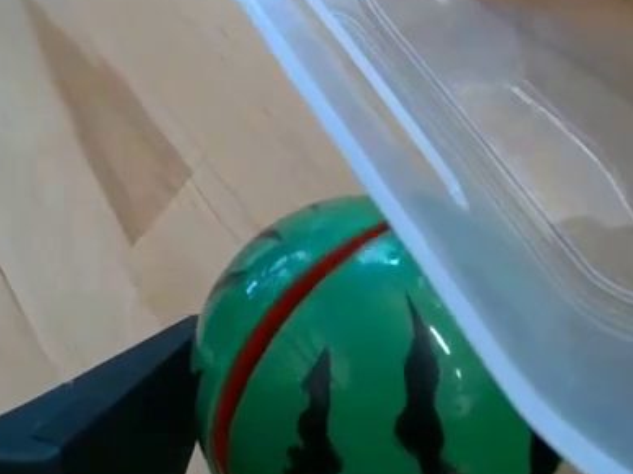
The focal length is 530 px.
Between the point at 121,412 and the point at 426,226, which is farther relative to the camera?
the point at 426,226

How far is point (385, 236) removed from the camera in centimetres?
7.8

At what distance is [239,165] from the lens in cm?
14.3

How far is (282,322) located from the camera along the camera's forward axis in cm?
7.4

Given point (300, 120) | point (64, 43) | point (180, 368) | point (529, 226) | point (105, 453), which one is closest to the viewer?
point (105, 453)

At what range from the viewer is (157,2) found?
16.1 cm

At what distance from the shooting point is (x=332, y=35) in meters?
0.134

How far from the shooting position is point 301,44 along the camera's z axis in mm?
138

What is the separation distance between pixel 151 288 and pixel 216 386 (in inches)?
3.26

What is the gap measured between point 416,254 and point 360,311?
1.4 cm

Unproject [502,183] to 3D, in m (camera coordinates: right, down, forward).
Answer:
(0.040, -0.011, 0.113)

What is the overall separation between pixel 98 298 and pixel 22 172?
60mm

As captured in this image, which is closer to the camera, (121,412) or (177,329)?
(121,412)

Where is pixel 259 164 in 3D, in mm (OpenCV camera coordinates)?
(-15, -19, 140)

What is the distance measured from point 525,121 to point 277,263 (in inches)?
2.60

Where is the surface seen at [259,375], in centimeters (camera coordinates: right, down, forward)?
(-0.8, 1.9, 7.4)

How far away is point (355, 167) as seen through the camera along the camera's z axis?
4.92 inches

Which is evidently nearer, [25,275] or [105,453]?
[105,453]

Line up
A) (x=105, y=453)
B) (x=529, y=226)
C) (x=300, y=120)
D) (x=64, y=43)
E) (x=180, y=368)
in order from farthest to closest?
(x=64, y=43) → (x=300, y=120) → (x=529, y=226) → (x=180, y=368) → (x=105, y=453)

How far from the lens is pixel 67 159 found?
0.178m

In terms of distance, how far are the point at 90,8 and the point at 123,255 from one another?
3.26 inches

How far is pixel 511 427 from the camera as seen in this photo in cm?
7.0

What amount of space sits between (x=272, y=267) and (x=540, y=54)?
7.6cm
